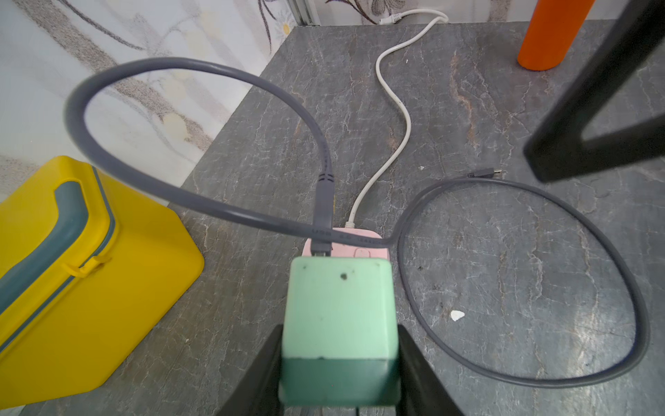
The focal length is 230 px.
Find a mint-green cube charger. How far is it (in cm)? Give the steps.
Pixel: (340, 347)
Edges: (283, 330), (396, 332)
Size in the image = sqrt((396 - 283)^2 + (332 - 330)^2) = 113 px
Physical size ≈ 3.8 cm
Depth = focal length * physical size / size in the image = 230 * 3.8 / 113 = 7.7 cm
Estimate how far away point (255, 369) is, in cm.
6.9
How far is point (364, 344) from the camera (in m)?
0.075
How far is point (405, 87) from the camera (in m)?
0.370
